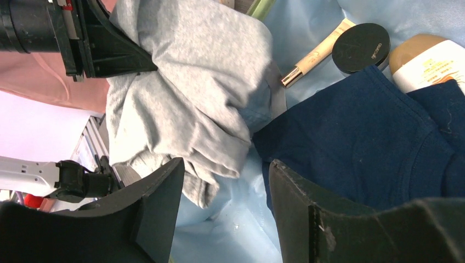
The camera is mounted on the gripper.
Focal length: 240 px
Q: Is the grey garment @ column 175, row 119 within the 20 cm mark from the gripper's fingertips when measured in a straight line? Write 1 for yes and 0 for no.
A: 1
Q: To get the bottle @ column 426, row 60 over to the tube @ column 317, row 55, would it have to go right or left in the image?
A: left
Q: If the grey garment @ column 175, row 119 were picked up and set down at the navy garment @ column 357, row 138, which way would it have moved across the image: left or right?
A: right
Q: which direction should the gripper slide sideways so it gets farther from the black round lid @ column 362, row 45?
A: left
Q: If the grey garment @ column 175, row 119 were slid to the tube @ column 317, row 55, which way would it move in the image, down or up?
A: up
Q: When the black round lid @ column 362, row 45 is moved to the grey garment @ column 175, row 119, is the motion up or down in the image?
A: down
